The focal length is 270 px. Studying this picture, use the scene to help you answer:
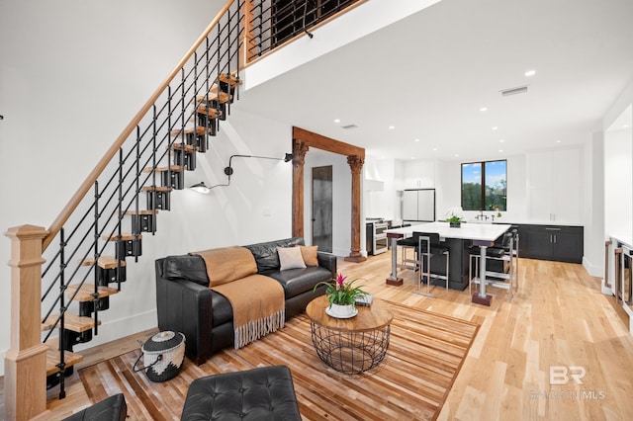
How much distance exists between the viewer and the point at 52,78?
2.53 metres

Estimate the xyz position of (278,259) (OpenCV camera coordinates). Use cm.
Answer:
(-53, 69, 380)

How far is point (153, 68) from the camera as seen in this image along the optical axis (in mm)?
3209

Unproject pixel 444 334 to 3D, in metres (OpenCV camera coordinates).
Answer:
(1.37, 1.33, 2.90)

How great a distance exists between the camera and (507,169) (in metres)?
7.43

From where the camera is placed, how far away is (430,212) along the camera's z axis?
26.7 ft

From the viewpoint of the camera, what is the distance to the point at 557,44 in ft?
7.72

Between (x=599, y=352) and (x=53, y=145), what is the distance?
17.9 ft

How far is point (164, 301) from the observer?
2.80 m

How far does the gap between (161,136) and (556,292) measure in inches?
240

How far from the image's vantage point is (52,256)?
2533 millimetres

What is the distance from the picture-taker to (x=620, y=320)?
10.5ft

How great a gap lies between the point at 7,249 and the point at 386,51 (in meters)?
3.75

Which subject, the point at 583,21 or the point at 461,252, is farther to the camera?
the point at 461,252

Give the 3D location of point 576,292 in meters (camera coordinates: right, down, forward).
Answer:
(4.06, 1.27, 4.23)

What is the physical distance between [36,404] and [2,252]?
135cm

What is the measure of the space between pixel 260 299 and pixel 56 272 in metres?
1.90

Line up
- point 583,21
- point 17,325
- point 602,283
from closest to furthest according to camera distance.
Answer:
point 17,325, point 583,21, point 602,283

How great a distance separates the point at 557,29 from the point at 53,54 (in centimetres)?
440

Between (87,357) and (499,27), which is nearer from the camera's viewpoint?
(499,27)

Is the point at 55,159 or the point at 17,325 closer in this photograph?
the point at 17,325

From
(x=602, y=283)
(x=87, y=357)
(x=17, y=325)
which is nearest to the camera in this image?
(x=17, y=325)

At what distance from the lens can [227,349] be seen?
2676mm
